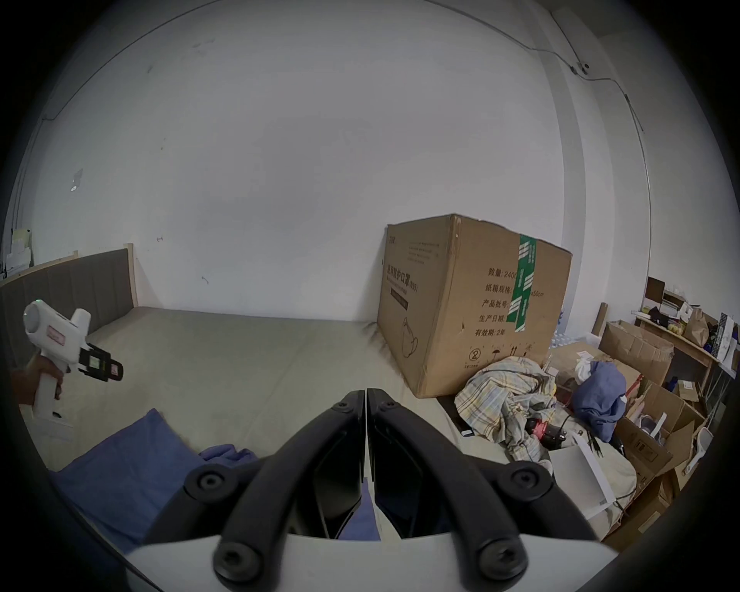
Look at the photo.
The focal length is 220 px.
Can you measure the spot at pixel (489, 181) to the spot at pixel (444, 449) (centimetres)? The Euclidean distance from the spot at pixel (489, 181) to the spot at pixel (444, 449) measures 139.2cm.
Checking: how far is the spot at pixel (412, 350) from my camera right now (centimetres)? From the viewpoint of this photo, the spot at pixel (412, 350) is 63.5cm away.
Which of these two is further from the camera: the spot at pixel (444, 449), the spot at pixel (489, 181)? Given the spot at pixel (444, 449) and the spot at pixel (489, 181), the farther one from the lens is the spot at pixel (489, 181).
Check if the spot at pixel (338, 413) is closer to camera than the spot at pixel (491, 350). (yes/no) yes
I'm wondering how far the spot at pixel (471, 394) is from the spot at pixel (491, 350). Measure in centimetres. Between the spot at pixel (491, 350) and the spot at pixel (471, 394), the distance is 14.9cm.
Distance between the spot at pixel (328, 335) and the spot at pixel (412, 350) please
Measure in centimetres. From the spot at pixel (328, 335) to the spot at pixel (412, 350) it is 39.8cm.
